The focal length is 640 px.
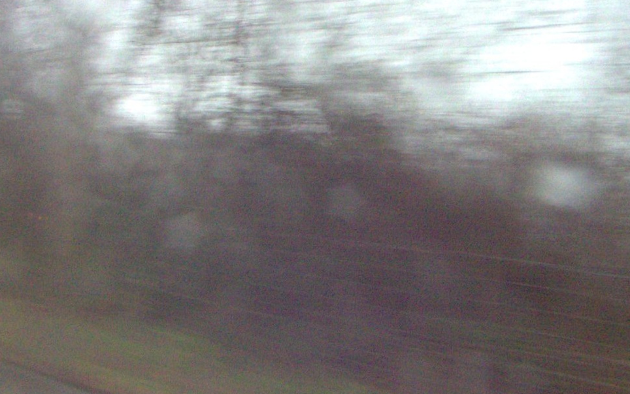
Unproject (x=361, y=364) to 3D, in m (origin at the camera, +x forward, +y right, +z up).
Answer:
(8.67, 0.64, -2.20)

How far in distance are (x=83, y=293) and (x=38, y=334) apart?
200 centimetres

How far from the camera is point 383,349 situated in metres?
9.23

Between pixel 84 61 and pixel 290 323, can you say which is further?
pixel 84 61

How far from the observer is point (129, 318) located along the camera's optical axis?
10206mm

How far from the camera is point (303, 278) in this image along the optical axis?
32.5 ft

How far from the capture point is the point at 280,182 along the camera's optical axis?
8.70 m

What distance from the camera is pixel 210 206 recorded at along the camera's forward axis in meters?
10.00

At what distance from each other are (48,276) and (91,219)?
88.8 inches

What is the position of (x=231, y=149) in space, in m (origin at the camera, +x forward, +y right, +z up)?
(9.45, -1.22, 0.65)

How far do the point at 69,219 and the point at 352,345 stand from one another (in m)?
5.42

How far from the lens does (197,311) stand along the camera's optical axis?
1010 cm

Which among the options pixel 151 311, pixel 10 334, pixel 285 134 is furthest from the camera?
pixel 151 311

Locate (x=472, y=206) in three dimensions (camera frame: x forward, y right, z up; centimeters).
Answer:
(825, 200, -13)

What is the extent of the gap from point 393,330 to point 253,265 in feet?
8.62

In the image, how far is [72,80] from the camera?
10.9 metres

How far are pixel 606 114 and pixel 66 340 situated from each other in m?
7.12

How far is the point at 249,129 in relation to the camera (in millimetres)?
9518

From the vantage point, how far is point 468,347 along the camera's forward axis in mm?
7831

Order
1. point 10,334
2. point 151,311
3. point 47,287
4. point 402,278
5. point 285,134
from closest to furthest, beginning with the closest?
point 402,278 → point 10,334 → point 285,134 → point 151,311 → point 47,287

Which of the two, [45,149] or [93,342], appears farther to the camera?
[45,149]

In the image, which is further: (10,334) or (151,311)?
(151,311)

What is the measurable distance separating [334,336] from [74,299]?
4420 millimetres
